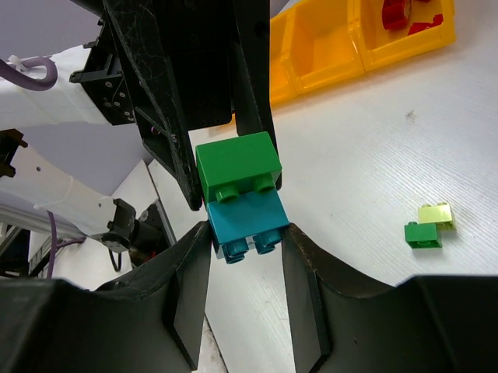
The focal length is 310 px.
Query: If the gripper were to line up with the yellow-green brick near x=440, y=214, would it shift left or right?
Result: Right.
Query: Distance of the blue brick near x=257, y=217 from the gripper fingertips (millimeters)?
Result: Around 19 mm.
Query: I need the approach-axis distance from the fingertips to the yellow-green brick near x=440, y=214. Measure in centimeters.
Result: Around 11.0 cm.
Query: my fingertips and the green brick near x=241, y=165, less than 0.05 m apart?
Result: Yes.
